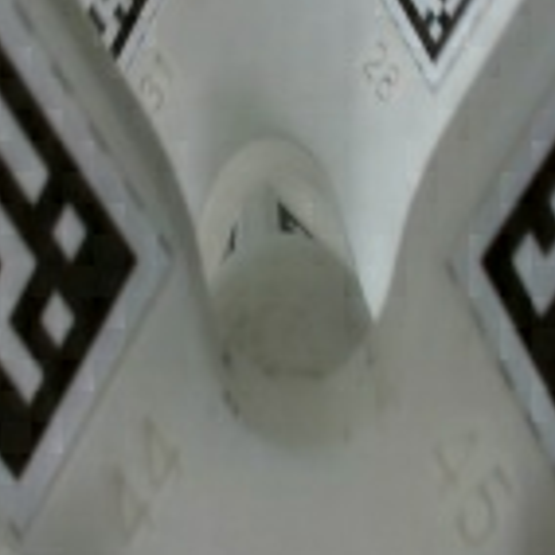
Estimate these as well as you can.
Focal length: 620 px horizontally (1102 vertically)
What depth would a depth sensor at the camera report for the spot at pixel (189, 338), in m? 0.065 metres, roughly.
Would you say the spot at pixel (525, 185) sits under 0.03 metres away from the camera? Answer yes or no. no
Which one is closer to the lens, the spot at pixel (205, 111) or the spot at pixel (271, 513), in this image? That's the spot at pixel (271, 513).
